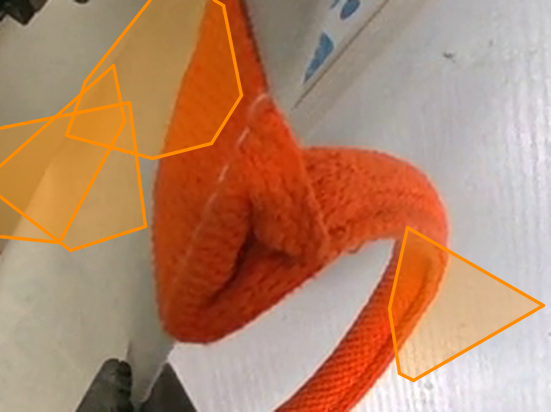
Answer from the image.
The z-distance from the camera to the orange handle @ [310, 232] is 4.9 inches.
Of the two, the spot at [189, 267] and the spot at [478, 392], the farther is the spot at [478, 392].
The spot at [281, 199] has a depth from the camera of 5.0 inches.
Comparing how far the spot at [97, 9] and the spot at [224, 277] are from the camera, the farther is the spot at [97, 9].
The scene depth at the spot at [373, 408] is 13.2 inches.
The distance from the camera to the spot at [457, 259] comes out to 12.5 inches.
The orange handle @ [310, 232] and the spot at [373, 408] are 8.9 inches apart.
